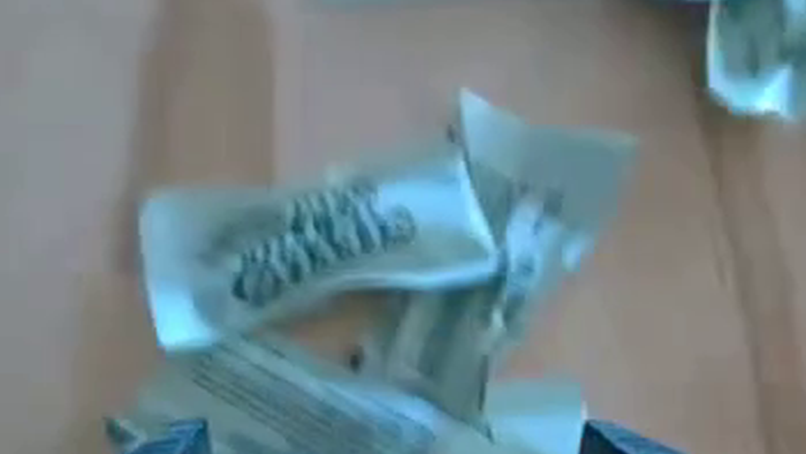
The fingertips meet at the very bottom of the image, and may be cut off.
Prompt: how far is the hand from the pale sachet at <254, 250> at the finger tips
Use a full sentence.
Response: The pale sachet at <254, 250> lies roughly 0.044 metres from the fingertips.

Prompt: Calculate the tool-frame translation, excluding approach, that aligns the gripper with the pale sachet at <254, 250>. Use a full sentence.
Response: The sideways and vertical offset from the gripper's axis to the pale sachet at <254, 250> is 0.024 metres to the left and 0.022 metres up.

